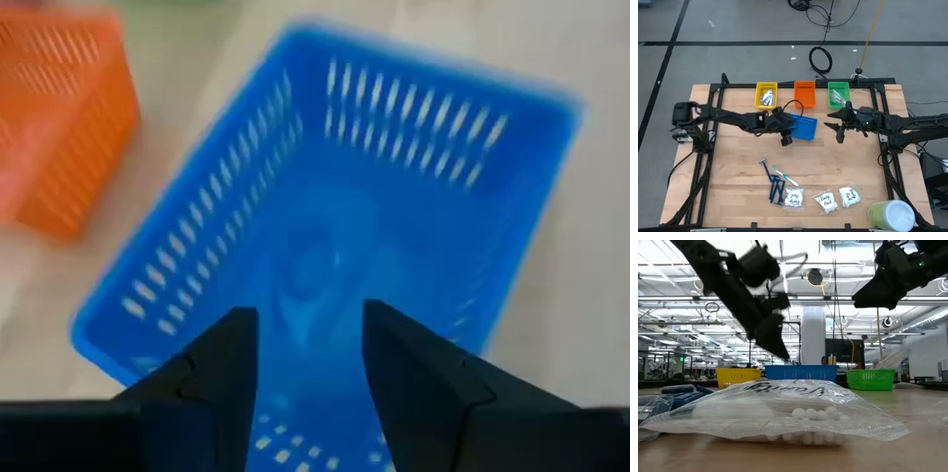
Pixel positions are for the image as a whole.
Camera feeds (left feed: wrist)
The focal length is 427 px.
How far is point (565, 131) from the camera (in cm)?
14.2
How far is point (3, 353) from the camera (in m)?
0.20
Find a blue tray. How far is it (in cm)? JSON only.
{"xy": [423, 197], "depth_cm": 19.7}
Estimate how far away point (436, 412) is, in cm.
6.8
